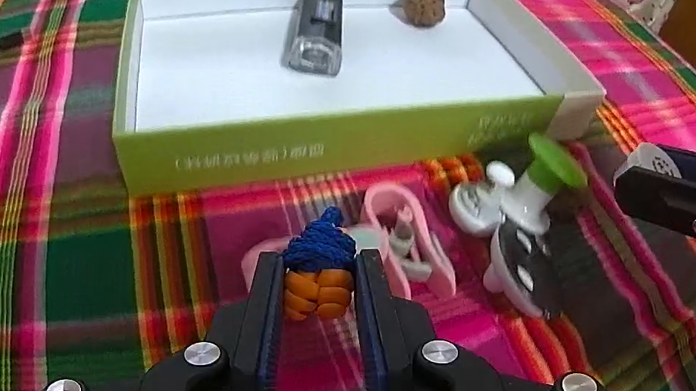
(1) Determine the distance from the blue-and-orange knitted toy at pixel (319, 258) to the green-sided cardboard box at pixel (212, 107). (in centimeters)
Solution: 12.6 centimeters
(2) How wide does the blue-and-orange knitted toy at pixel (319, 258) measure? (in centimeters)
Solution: 1.8 centimeters
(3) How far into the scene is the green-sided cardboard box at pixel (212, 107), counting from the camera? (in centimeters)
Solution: 22.0 centimeters
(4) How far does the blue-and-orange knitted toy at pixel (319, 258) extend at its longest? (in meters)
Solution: 0.027 meters
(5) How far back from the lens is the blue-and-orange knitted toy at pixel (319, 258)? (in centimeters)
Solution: 11.7 centimeters
